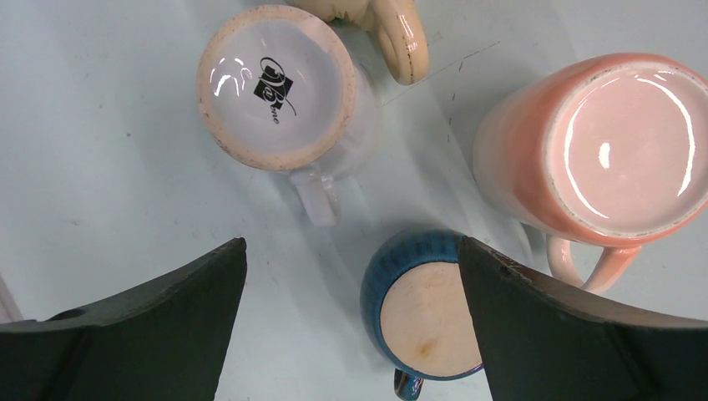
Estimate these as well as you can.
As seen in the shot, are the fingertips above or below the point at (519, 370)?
In the shot, the fingertips are above the point at (519, 370).
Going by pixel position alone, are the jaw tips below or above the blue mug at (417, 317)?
In the picture, the jaw tips are above the blue mug at (417, 317).
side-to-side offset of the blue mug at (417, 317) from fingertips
Best guess: 33mm right.
